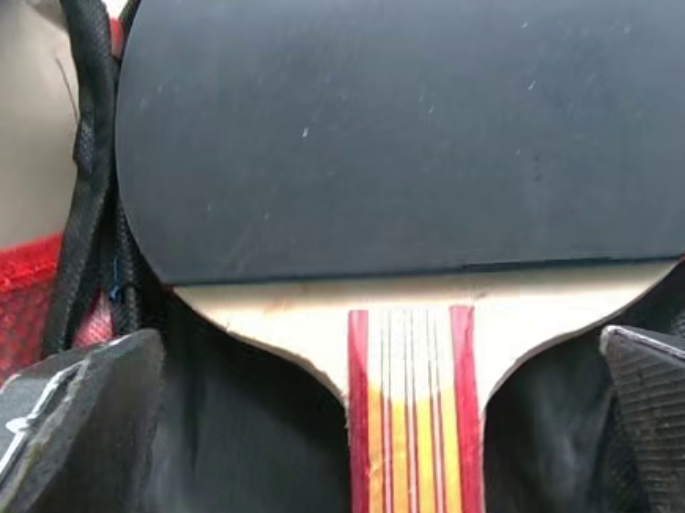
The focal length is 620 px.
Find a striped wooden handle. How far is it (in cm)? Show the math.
Position in the image: (413, 491)
Opposite edges: (352, 485), (481, 484)
Size in pixels = √((481 - 352)² + (485 - 484)²) = 129 px
True size ≈ 2.4 cm
Distance = focal length · true size / size in pixels = 620 · 2.4 / 129 = 11.5 cm
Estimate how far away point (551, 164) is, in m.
0.137
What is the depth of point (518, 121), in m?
0.142
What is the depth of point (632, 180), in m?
0.133
